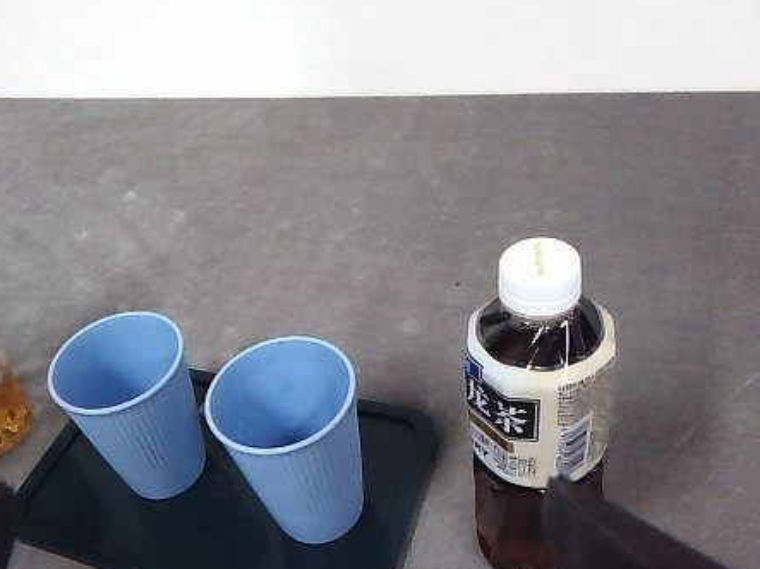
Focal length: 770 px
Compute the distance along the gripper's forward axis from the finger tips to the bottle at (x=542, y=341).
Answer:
Roughly 0.178 metres.
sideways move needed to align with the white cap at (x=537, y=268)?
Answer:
0.099 metres right.
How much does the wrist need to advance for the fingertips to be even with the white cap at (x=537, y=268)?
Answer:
Roughly 0.182 metres.
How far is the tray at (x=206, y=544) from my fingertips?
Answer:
Roughly 0.374 metres.
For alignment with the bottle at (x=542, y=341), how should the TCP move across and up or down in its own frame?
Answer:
0.103 metres right, 0.048 metres down.
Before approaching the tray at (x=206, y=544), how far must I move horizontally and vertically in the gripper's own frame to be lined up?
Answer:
0.045 metres left, 0.231 metres down.
